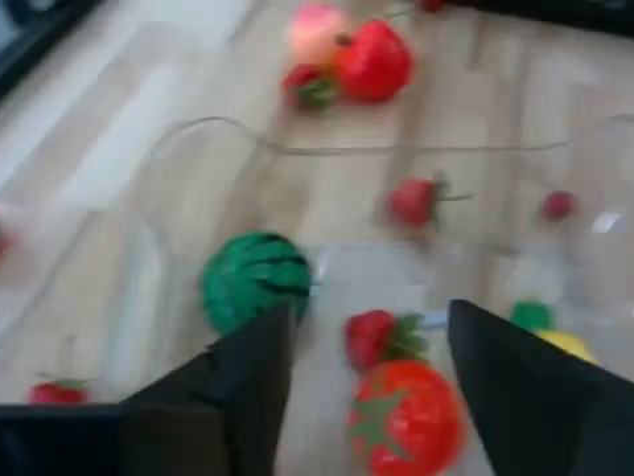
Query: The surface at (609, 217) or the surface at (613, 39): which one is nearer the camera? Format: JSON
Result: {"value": "surface at (609, 217)"}
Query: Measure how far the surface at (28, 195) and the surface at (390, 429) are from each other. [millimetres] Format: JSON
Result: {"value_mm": 294}
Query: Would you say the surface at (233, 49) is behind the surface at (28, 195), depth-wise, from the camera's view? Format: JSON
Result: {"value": true}
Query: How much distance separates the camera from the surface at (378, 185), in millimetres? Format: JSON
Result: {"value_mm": 314}
